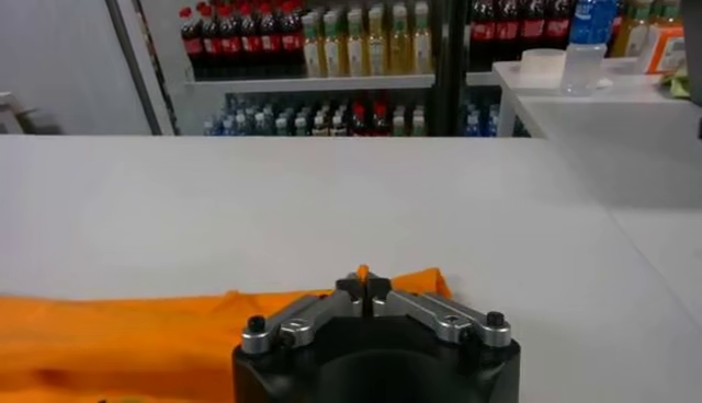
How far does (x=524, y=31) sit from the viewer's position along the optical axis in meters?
1.073

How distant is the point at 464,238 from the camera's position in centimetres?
33.2

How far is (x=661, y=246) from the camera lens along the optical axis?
306 mm

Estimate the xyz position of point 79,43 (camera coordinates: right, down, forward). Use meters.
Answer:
(-1.445, -0.851, 1.888)

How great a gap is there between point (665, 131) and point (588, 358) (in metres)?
0.463

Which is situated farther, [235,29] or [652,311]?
[235,29]

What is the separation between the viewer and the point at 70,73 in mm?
1986

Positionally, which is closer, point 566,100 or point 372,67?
point 566,100

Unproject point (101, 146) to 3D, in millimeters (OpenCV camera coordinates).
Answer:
(-420, -98, 597)

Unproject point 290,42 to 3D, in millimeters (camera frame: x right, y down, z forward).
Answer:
(-212, -535, 1185)

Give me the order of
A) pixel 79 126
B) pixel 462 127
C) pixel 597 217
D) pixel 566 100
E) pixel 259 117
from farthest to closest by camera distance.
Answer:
1. pixel 79 126
2. pixel 259 117
3. pixel 462 127
4. pixel 566 100
5. pixel 597 217

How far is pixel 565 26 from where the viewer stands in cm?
104.8

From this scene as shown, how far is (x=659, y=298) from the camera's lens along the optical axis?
0.259 meters

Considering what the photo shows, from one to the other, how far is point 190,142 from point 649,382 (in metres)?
0.610

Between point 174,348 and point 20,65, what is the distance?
2.630 m

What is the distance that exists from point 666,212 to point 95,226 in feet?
1.913

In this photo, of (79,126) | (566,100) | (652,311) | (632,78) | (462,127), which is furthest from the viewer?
(79,126)

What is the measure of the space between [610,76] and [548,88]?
0.172 meters

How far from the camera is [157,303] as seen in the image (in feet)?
0.927

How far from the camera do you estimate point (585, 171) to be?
0.427 m

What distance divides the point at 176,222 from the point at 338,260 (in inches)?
7.55

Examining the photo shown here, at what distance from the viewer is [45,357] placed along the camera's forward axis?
24.2 cm

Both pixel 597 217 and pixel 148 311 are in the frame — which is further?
pixel 597 217
